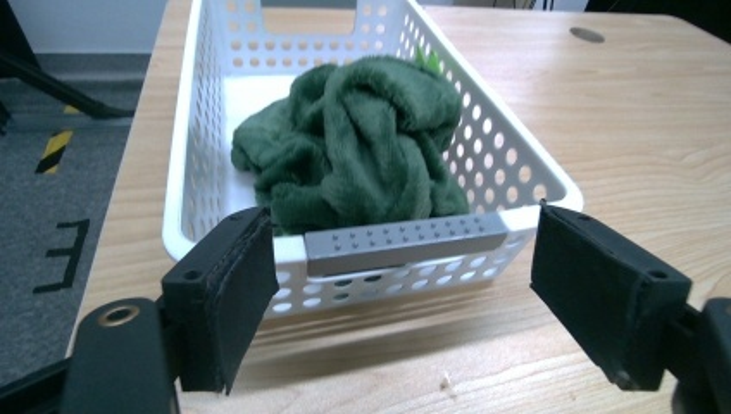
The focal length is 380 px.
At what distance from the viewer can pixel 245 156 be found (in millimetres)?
235

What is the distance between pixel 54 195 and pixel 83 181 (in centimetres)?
7.3

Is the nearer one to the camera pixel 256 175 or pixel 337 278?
pixel 337 278

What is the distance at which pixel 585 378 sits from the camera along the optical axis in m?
0.189

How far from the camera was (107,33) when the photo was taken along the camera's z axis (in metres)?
1.262

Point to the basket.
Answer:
[199,111]

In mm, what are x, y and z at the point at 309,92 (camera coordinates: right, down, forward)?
(-37, -76, 246)

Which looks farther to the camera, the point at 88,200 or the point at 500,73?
the point at 88,200

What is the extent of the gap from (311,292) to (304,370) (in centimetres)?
3.7

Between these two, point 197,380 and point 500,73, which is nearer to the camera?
point 197,380

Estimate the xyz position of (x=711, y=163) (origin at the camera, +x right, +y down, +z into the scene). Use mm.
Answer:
(316, -41, 340)

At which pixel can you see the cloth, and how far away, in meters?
[362,147], 0.178 meters

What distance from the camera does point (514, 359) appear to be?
0.630 feet

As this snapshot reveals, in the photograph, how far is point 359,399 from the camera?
171 millimetres

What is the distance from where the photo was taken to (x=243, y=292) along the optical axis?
0.078 metres

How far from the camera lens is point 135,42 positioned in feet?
4.280

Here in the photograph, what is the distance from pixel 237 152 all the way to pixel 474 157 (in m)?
0.151

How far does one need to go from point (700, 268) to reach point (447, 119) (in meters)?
0.204

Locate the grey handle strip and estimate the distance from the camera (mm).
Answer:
(406, 244), 140 mm

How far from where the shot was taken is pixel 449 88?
0.692 feet
